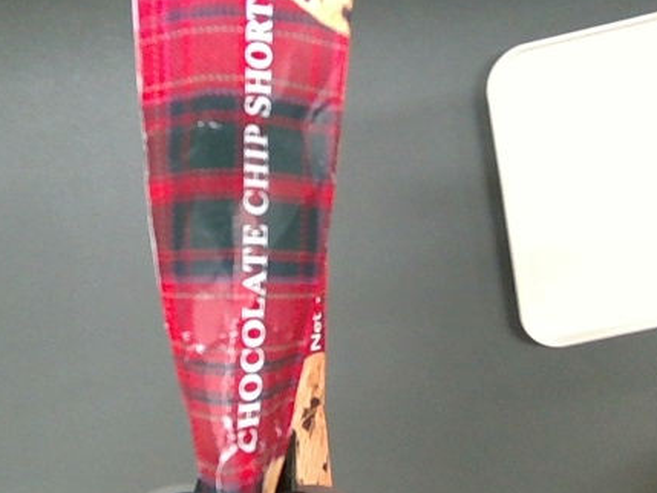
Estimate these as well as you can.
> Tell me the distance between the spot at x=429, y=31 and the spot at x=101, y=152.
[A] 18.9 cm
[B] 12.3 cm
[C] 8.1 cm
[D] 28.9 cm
D
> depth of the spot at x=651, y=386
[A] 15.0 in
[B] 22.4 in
B
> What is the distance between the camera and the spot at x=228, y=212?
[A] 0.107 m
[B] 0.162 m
A
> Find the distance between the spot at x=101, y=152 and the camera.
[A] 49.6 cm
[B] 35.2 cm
A
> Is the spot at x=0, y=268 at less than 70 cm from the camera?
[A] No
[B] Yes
B
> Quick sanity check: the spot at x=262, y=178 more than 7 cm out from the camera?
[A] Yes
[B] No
A
